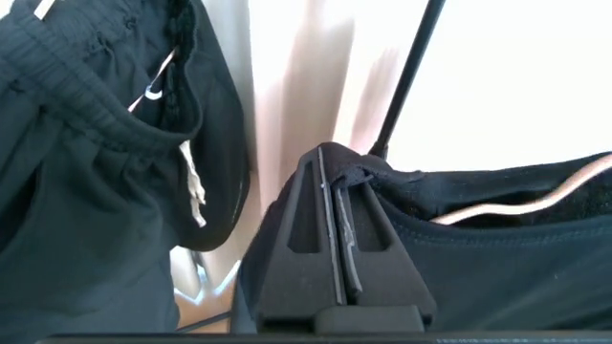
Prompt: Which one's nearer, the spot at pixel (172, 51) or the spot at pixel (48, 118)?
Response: spot at pixel (48, 118)

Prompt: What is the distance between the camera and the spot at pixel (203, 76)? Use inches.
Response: 15.9

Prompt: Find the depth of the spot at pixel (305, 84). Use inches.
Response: 25.2

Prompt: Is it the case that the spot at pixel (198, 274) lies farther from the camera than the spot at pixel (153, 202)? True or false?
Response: true

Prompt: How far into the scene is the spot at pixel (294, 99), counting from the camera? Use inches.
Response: 25.3

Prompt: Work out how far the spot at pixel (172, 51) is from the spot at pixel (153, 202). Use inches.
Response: 7.0

